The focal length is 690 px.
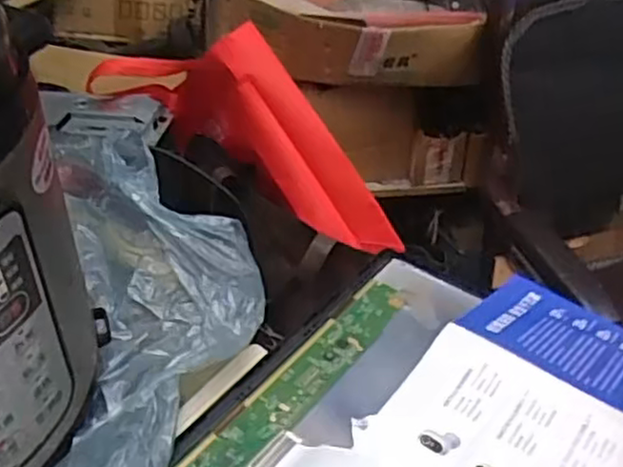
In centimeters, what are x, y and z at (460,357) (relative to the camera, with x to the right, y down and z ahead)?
(9.7, 8.1, 46.5)

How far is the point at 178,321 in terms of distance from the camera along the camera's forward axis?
20.00 inches

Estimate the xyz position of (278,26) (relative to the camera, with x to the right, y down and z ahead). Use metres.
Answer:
(-0.049, -0.306, 1.012)

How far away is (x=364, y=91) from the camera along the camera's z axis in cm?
111.4

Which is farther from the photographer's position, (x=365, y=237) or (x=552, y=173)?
(x=552, y=173)

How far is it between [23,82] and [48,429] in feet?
0.584

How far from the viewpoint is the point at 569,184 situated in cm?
122.5

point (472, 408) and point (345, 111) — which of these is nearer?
point (472, 408)

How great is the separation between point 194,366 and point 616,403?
0.263m

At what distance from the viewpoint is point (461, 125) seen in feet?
3.984

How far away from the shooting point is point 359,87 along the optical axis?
1.107 meters

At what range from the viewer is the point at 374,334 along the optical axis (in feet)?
1.679

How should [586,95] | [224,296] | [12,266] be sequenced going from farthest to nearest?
[586,95] → [224,296] → [12,266]

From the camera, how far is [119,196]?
50.2 cm

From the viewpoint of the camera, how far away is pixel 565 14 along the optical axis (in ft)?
3.412

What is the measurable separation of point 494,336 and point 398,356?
0.067 meters

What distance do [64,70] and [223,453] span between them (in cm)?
79.8

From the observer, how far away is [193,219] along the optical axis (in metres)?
0.507

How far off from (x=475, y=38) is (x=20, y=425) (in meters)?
0.898

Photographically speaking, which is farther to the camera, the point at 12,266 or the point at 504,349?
the point at 504,349

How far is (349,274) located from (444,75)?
394 mm

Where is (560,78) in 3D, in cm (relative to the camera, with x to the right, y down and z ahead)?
(39.3, -24.6, 111.1)

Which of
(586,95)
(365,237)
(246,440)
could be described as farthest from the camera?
(586,95)
